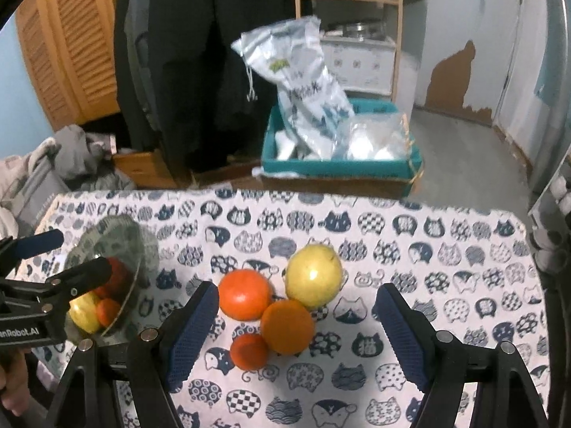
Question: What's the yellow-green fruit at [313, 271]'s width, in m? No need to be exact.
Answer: About 0.06 m.

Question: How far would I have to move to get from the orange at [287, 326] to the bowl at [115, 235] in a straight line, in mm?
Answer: Just about 385 mm.

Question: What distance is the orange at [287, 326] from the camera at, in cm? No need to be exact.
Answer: Looks like 24 cm.

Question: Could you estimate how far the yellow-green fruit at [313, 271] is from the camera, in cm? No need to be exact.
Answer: Approximately 27 cm.

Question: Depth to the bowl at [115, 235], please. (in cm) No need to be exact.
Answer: Estimated at 38 cm.

